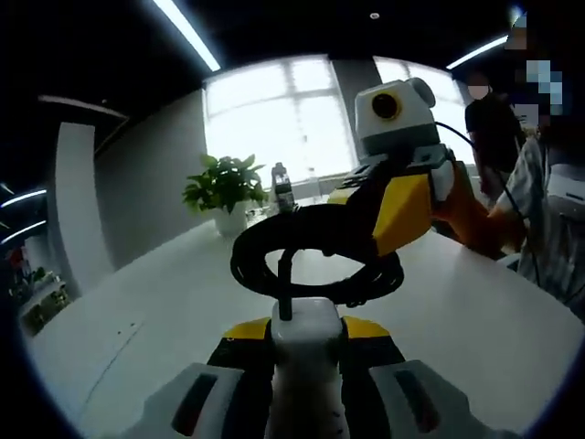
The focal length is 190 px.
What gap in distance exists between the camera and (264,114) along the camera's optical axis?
198.3cm

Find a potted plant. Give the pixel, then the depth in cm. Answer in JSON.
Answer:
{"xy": [224, 187], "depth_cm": 72.0}

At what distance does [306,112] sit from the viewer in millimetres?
2007

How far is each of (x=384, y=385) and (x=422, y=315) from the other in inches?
6.23

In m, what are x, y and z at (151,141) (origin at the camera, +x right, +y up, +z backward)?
(-2.101, 1.235, -1.883)

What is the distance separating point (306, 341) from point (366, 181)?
0.098 metres

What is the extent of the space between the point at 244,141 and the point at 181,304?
2166mm

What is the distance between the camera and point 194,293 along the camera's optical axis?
31.7 centimetres

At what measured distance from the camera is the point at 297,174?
2.182 m

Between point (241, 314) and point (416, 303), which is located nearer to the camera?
point (416, 303)

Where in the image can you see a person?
[539,192]

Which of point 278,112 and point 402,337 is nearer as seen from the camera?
point 402,337

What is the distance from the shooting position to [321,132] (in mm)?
2083

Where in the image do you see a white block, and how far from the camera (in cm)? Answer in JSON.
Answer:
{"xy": [306, 366], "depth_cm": 8.0}

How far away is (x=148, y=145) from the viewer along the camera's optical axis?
1.892 m

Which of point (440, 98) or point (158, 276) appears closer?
point (158, 276)

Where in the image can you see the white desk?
(475, 320)

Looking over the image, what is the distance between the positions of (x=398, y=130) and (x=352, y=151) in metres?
2.259

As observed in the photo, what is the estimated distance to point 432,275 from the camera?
0.218 m

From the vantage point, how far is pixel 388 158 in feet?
0.449

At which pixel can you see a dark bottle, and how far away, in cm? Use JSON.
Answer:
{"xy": [283, 187], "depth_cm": 76.8}

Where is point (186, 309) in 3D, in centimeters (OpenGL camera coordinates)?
(-19.4, -13.4, -26.3)
